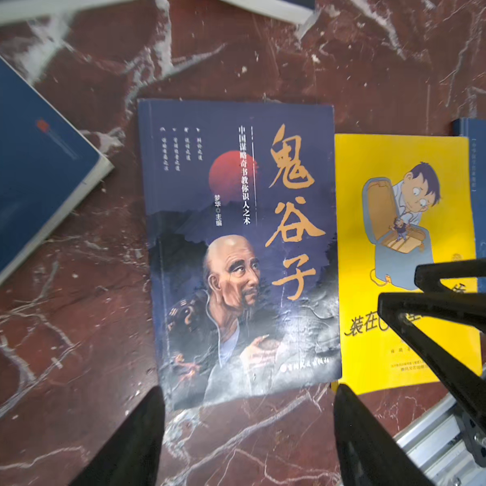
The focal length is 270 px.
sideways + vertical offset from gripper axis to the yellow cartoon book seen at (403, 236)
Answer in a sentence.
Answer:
The in-plane displacement from the gripper axis to the yellow cartoon book seen at (403, 236) amounts to 14.4 centimeters right and 2.1 centimeters down.
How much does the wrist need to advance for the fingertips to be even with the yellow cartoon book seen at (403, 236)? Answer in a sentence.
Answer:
Moving straight along its axis, the tool tip reaches the level of the yellow cartoon book seen at (403, 236) after 16.4 centimeters.
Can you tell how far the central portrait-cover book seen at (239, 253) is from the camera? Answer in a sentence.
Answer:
The camera sees the central portrait-cover book seen at (239, 253) at a depth of 21.2 centimeters.
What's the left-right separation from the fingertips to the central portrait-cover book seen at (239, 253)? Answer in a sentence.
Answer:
Taken left-right from the claw, the central portrait-cover book seen at (239, 253) is located 0.7 centimeters left.
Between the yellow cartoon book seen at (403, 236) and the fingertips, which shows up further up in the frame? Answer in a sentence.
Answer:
In the frame, the yellow cartoon book seen at (403, 236) appears further up.
